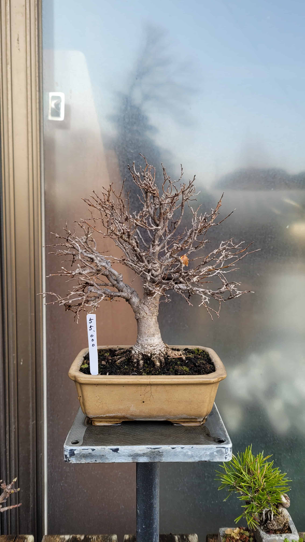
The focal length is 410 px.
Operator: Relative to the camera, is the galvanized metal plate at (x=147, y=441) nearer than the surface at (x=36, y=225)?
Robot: Yes.
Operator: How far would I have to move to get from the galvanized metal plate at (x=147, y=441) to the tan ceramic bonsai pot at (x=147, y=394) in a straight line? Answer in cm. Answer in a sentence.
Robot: The direct distance between the galvanized metal plate at (x=147, y=441) and the tan ceramic bonsai pot at (x=147, y=394) works out to 7.0cm.
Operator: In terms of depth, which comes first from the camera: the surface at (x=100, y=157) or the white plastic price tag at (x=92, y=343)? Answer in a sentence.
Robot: Looking at the surface at (x=100, y=157) and the white plastic price tag at (x=92, y=343), what sits nearer the lens is the white plastic price tag at (x=92, y=343).
